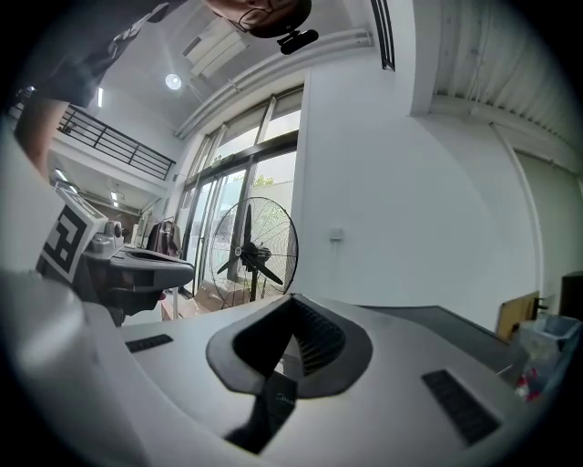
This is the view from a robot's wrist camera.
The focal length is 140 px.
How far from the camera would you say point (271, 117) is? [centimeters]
Along the camera's viewing axis, point (271, 117) is 248.0 cm out.
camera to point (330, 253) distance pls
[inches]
From where the picture was taken, point (330, 253) is about 40.1 in away.
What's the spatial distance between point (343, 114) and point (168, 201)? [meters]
Between point (343, 114) and point (168, 201), the distance is 4.803 m.
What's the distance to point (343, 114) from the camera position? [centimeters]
Looking through the camera, point (343, 114) is about 127.4 cm away.
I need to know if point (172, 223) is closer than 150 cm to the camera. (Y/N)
N.
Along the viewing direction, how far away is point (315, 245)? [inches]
The camera sees point (315, 245) at a depth of 42.5 in.
